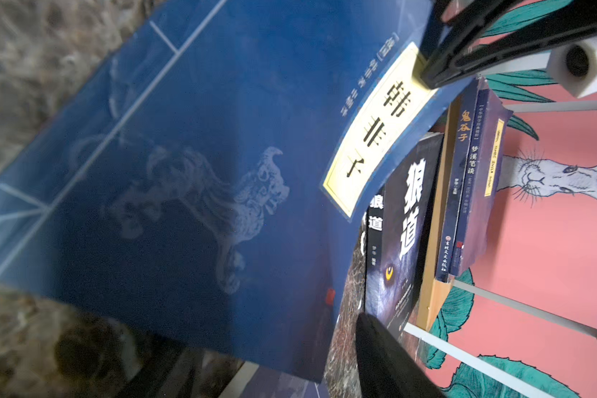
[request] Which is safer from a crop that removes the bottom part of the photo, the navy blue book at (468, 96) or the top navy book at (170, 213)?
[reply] the navy blue book
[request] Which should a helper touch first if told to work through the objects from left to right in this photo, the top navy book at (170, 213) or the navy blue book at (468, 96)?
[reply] the top navy book
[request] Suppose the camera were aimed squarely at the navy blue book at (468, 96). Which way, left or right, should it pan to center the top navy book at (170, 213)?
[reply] left
